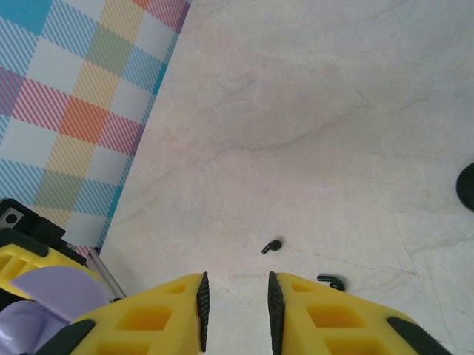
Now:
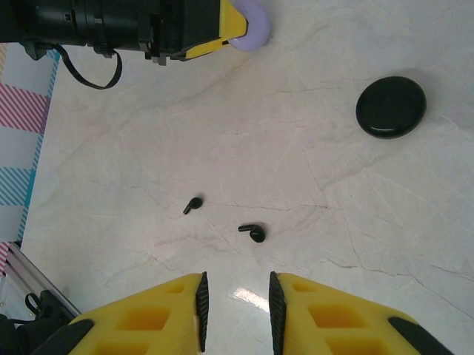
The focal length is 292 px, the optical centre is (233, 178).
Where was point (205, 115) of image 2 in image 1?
[292, 164]
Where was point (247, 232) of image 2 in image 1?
[326, 283]
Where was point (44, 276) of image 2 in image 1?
[118, 285]
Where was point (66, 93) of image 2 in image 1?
[159, 124]
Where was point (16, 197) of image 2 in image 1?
[101, 209]
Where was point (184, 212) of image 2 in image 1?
[262, 252]
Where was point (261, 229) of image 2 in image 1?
[341, 283]
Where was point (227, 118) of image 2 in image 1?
[315, 170]
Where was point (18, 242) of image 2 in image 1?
[98, 248]
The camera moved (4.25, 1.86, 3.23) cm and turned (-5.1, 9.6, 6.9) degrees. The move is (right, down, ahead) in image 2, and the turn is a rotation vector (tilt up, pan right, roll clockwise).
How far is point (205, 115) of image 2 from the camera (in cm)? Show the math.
Match in image 1: (292, 164)
Lens distortion: small
Corrected for the turn = (292, 164) rotated by (5.1, -9.6, -6.9) degrees = (239, 134)
Parallax in x = 239 - 205 = 34 px
Pixels from centre = 239 - 233 = 6 px
Depth = (focal length × move right - pixels from centre × move ahead) / parallax = (292 × 4.25 - 6 × 3.23) / 34 = (1241 - 19.38) / 34 = 1221.62 / 34 = 35.9 cm
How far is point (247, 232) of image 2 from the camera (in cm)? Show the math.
Match in image 1: (326, 283)
Lens distortion: small
Corrected for the turn = (326, 283) rotated by (5.1, -9.6, -6.9) degrees = (282, 243)
Parallax in x = 282 - 247 = 35 px
Pixels from centre = 282 - 233 = 49 px
Depth = (focal length × move right - pixels from centre × move ahead) / parallax = (292 × 4.25 - 49 × 3.23) / 35 = (1241 - 158.27) / 35 = 1082.73 / 35 = 30.9 cm
